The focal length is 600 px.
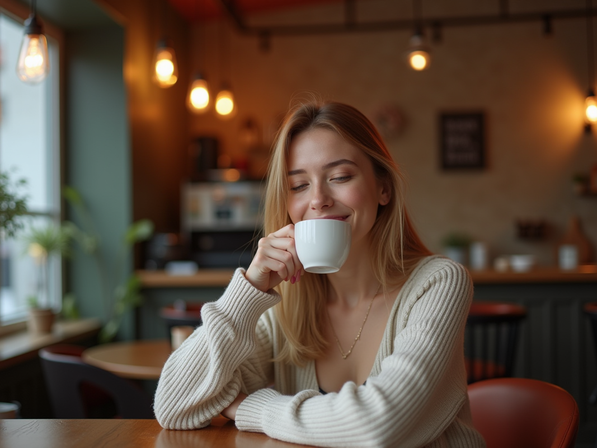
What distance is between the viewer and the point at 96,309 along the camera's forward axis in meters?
4.07

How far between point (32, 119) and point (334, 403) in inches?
134

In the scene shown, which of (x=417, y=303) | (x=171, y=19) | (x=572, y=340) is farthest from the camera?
(x=171, y=19)

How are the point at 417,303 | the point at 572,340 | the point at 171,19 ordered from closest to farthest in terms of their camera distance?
the point at 417,303 < the point at 572,340 < the point at 171,19

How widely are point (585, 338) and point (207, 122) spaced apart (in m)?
4.22

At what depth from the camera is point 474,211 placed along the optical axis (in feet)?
19.9

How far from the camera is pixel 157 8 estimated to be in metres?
4.92

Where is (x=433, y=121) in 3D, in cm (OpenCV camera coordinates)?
(139, -105, 613)

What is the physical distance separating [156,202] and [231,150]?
5.34 ft

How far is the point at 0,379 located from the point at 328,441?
220cm

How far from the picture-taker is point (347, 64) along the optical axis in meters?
6.23

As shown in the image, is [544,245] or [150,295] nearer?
[150,295]

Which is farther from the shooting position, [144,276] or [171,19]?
[171,19]

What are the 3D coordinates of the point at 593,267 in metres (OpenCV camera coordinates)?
(2.21, 0.33, 4.47)

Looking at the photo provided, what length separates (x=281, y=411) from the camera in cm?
110

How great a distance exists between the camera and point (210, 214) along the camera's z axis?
536 centimetres

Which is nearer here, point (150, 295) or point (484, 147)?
point (150, 295)

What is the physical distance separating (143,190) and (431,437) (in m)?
3.73

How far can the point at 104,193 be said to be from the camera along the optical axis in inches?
163

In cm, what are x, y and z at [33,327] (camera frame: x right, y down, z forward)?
(-146, 57, 329)

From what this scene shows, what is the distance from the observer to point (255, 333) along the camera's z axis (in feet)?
4.42

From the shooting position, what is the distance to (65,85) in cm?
413

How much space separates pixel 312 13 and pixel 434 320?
5650mm
